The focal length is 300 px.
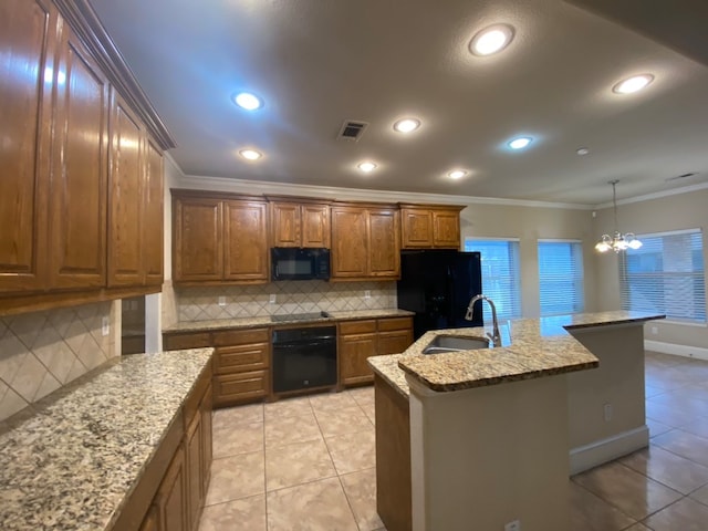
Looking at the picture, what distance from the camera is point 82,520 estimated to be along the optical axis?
0.67m

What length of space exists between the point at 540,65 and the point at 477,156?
139 centimetres

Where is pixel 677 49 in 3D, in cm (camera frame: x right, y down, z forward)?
(138, -92, 127)

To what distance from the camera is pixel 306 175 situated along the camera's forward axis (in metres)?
3.61

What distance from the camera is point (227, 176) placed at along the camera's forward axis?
362 centimetres

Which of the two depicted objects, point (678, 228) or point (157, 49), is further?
point (678, 228)

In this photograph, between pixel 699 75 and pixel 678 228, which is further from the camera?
pixel 678 228

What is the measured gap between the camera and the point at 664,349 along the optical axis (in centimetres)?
486

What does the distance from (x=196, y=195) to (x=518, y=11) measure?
3.18 m

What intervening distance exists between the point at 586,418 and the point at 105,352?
3263mm

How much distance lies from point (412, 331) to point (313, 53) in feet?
10.4

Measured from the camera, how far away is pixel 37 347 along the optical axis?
1.33 m

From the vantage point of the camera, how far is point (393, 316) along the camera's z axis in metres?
3.79

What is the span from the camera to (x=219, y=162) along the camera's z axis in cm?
314

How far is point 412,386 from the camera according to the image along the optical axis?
1141 mm

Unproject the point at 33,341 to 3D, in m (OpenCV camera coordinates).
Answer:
(-1.42, 0.33, 1.31)

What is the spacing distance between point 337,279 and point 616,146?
3.26 metres

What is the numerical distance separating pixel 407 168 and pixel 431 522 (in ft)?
10.4

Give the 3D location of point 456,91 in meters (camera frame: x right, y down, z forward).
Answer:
(0.68, -1.16, 1.98)

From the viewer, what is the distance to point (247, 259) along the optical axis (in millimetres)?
3461

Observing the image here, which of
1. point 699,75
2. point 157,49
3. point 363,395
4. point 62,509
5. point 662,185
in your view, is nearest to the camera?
point 62,509

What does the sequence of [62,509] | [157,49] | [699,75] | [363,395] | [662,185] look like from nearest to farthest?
1. [62,509]
2. [157,49]
3. [699,75]
4. [363,395]
5. [662,185]

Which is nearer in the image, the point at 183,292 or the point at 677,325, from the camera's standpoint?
the point at 183,292
